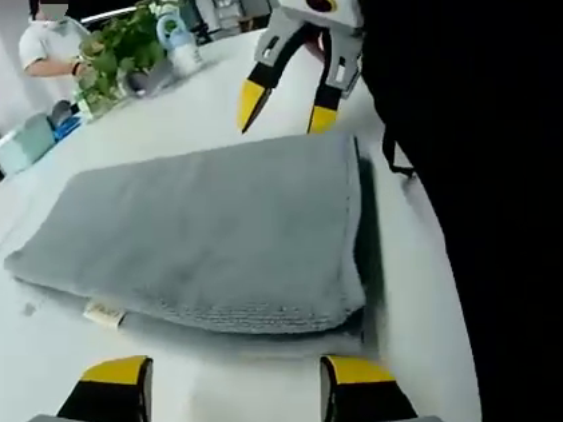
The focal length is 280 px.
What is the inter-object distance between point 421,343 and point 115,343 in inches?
6.98

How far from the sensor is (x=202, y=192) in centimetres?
22.4

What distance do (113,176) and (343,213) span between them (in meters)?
0.264

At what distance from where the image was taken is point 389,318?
0.131m

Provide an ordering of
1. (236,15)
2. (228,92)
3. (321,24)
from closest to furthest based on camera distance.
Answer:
1. (321,24)
2. (228,92)
3. (236,15)

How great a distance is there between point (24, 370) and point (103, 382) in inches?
6.87

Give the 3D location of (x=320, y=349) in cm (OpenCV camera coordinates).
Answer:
(2.0, 6.7, 12.6)

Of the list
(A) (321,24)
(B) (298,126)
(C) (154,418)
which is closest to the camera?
(C) (154,418)

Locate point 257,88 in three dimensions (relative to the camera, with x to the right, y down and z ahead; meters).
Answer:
(-0.020, -0.113, 0.245)

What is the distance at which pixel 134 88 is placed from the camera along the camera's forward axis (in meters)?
0.678

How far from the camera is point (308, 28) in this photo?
9.11 inches

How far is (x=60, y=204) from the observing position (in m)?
0.275

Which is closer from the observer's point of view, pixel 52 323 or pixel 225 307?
pixel 225 307

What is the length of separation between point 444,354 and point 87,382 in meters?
0.150

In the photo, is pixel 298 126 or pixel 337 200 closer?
pixel 337 200

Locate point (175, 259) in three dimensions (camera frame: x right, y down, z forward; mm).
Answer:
(-68, 31, 172)

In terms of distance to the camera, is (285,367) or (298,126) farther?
(298,126)

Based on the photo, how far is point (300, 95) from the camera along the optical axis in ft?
1.274

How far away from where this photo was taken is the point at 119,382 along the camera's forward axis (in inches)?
2.61

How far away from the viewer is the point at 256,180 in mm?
217

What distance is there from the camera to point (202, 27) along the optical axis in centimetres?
157.8

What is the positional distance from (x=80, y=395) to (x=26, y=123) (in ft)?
2.963

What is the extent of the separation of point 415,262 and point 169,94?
2.119 ft
